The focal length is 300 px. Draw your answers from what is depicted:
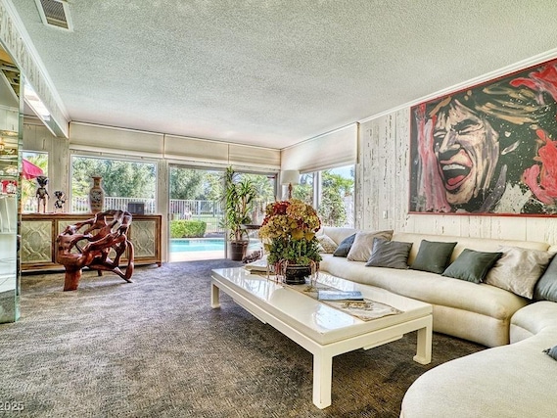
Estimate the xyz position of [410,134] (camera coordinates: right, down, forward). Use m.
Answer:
(1.79, -1.01, 3.99)

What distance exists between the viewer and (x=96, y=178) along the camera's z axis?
195 inches

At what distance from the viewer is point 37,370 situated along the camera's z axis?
6.22 feet

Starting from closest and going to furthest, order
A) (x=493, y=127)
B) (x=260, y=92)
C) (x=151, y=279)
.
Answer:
(x=493, y=127) < (x=260, y=92) < (x=151, y=279)

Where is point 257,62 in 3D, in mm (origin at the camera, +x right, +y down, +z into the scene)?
(-203, -1460, 2948)

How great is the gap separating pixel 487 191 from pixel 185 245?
5486 mm

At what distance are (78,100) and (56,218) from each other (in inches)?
73.6

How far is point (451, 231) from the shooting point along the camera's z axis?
3.53 m

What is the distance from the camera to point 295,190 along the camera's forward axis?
649 cm

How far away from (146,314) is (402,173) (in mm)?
3598

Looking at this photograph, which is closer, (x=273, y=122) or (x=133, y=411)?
(x=133, y=411)

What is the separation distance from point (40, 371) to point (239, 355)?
1242mm

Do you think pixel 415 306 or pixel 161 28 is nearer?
pixel 415 306

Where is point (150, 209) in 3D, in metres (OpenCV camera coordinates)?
(-2.53, 0.00, 5.89)

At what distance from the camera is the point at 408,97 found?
379cm

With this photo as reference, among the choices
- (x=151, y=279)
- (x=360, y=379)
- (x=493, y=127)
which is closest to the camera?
(x=360, y=379)

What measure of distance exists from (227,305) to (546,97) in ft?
12.2

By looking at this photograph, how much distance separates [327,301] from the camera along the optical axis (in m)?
2.07

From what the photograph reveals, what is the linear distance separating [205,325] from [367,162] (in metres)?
3.38

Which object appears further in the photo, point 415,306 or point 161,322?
point 161,322

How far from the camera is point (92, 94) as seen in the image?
3911 millimetres

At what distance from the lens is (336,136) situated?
17.5ft

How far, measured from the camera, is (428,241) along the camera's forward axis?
3.30m
